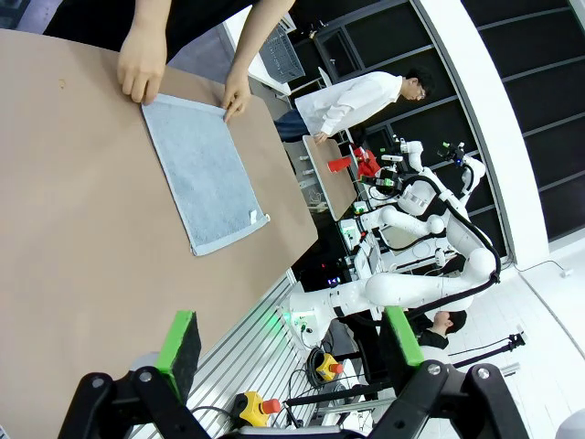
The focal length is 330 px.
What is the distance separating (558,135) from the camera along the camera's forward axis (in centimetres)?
317.2

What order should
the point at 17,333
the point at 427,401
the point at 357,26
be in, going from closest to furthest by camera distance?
1. the point at 427,401
2. the point at 17,333
3. the point at 357,26

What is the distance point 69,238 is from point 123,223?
10.4 centimetres

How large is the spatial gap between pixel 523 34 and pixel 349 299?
14.227ft

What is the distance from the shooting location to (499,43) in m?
3.169

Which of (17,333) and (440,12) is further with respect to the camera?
(440,12)

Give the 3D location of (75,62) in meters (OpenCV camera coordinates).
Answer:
(-0.358, -0.268, 0.420)

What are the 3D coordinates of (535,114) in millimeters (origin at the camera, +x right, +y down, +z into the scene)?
(3075, -1385, 3231)

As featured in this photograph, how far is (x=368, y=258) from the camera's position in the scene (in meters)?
2.749

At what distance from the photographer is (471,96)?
3466 mm

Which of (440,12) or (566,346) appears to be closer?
(566,346)

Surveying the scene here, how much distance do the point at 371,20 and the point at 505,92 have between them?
1.988 meters

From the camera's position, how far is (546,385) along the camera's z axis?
1.694 m

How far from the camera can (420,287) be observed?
37.19 inches

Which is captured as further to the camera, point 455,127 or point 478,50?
point 455,127

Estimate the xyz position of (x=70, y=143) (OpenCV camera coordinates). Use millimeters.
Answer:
(-316, -116, 392)

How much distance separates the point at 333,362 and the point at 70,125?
1.149m

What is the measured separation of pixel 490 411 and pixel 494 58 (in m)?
4.563

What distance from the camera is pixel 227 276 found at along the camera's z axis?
25.76 inches

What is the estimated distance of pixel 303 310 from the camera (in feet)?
3.690

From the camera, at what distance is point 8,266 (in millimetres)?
266

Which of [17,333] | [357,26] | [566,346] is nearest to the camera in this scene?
[17,333]

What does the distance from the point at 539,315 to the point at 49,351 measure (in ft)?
11.437
